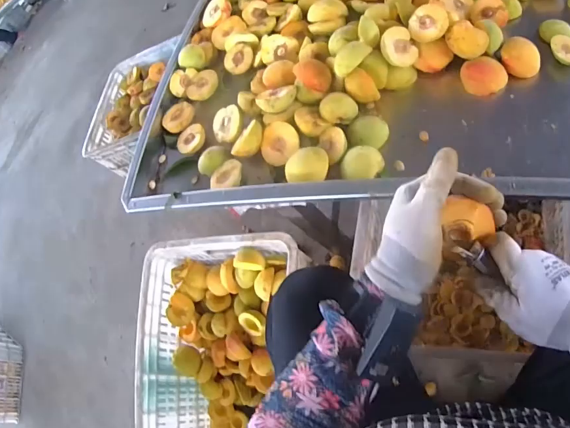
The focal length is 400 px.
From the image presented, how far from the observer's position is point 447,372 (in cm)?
73.7

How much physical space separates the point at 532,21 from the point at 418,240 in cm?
56.4

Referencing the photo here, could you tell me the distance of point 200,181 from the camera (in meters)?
0.662

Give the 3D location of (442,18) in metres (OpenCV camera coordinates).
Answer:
(0.200, -0.286, 0.495)

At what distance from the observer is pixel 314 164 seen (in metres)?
0.531

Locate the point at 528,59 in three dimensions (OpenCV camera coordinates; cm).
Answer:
(32.5, -23.6, 46.9)

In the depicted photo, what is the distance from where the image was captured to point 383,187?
0.464 m

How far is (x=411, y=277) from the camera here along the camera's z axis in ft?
1.056

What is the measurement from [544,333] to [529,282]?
4.5 centimetres

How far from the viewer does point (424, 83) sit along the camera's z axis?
57.4cm

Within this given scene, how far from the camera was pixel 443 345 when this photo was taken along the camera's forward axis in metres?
0.664

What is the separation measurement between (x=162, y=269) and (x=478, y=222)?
68.2cm

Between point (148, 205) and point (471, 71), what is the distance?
1.719 feet

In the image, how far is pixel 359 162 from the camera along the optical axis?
0.506m

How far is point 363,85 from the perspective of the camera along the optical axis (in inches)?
21.21

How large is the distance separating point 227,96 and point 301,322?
1.567 feet

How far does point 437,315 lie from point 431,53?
0.457 meters

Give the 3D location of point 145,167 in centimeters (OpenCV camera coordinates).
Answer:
(-25.2, -8.7, 68.8)
